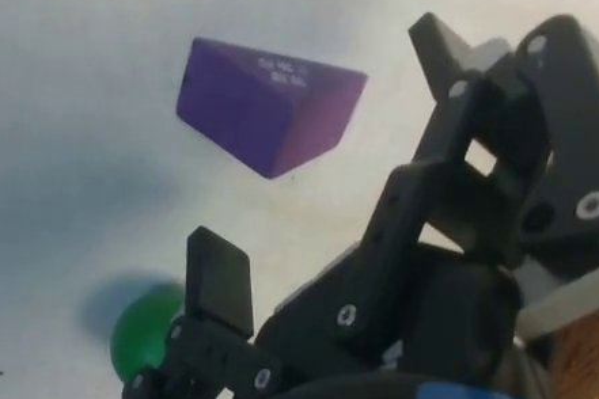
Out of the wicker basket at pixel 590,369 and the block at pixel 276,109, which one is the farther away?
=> The wicker basket.
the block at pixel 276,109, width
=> 3.6 centimeters.
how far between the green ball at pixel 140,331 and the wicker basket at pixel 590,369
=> 16.3 centimeters.
